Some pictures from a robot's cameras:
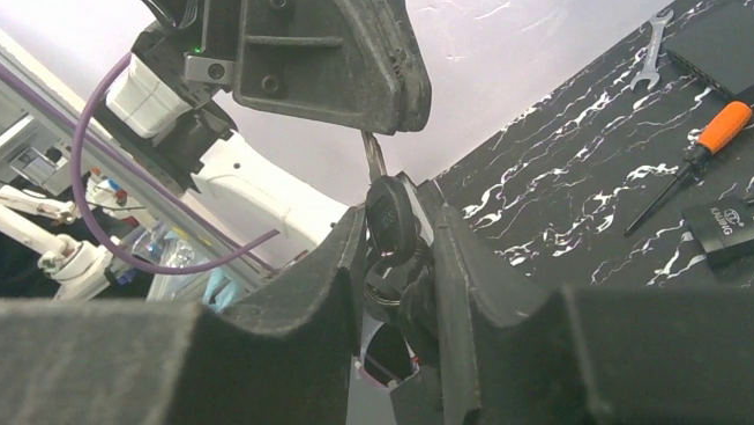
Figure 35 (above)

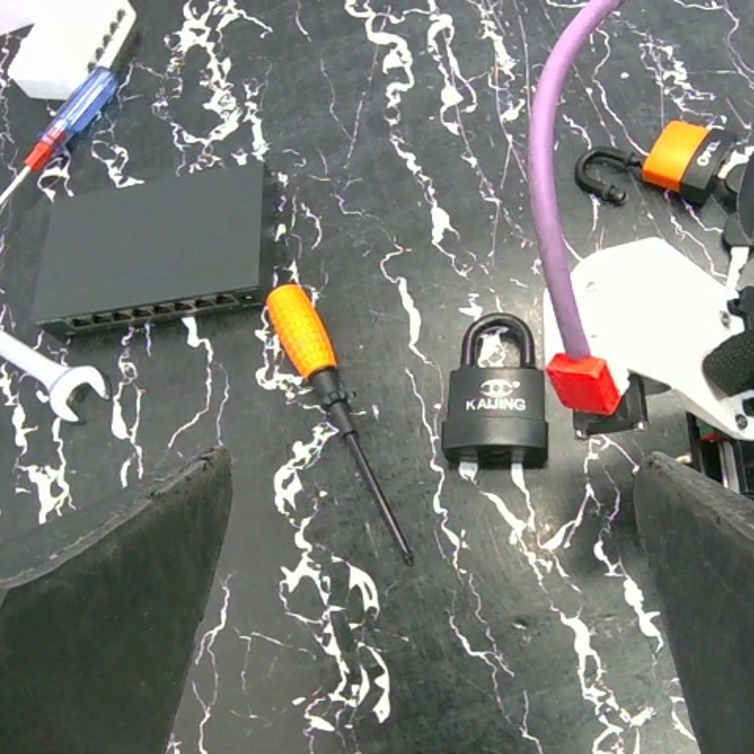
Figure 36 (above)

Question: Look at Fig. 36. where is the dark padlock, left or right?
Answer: right

